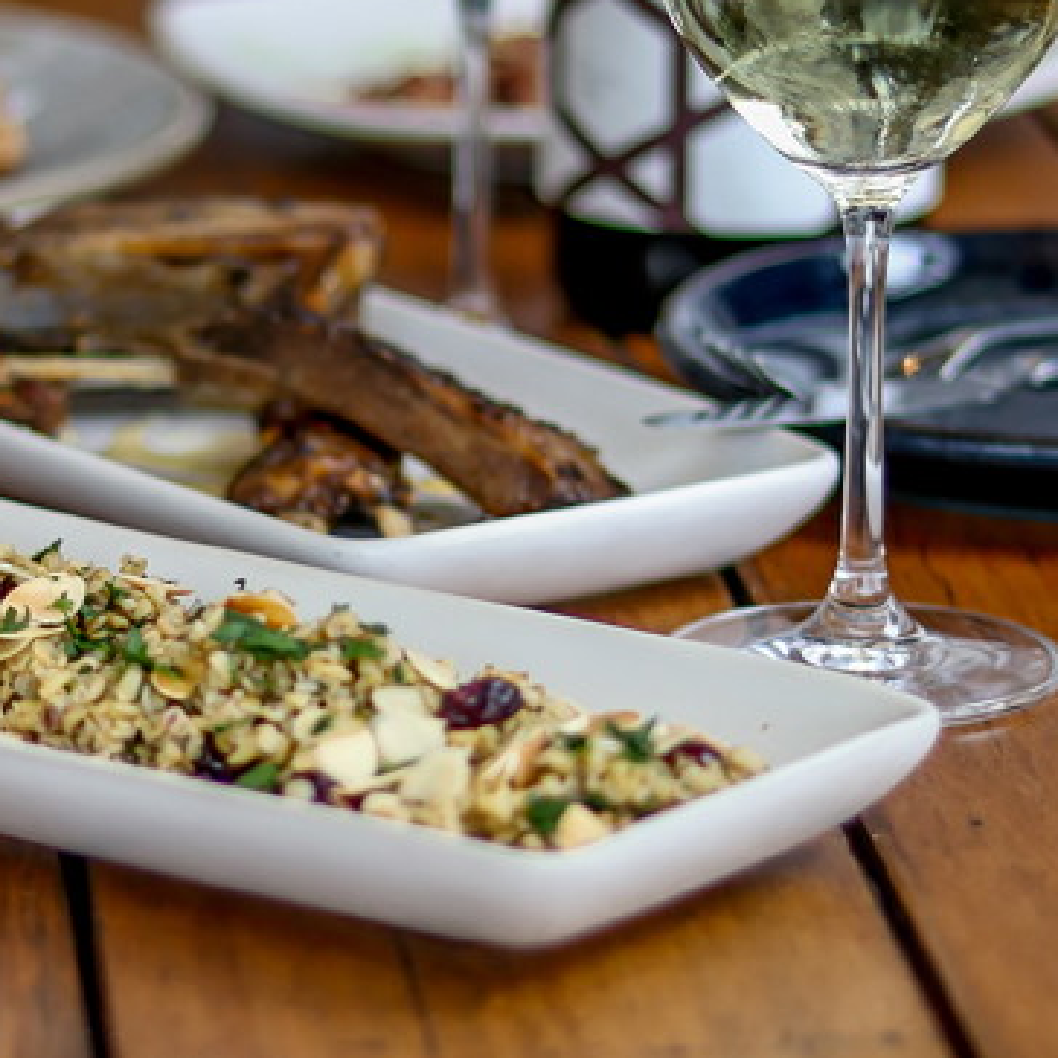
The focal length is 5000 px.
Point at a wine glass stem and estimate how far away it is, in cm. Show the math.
Location: (861, 446)
Edge pixels: (861, 637), (867, 202)
Apparent size = √((867 - 861)² + (637 - 202)²) = 435 px
Real size ≈ 8.2 cm
Distance = focal length · real size / apparent size = 5000 · 8.2 / 435 = 94.3 cm
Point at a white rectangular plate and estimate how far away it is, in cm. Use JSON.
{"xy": [161, 806], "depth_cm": 82.8}
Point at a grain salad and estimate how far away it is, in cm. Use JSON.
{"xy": [155, 675], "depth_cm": 86.3}
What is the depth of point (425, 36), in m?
1.421
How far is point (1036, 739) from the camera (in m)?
0.911
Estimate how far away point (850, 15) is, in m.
0.912
